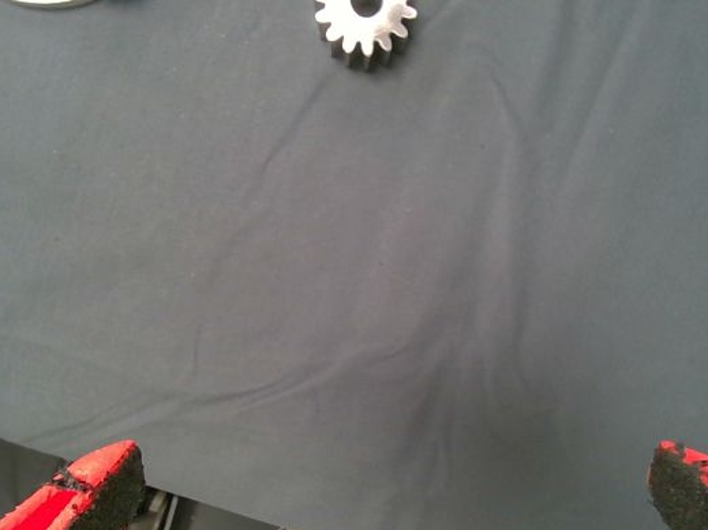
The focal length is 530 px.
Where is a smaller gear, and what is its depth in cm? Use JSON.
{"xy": [364, 30], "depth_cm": 26.0}
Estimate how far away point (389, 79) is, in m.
0.292
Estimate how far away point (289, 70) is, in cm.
28.9
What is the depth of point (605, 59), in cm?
29.0
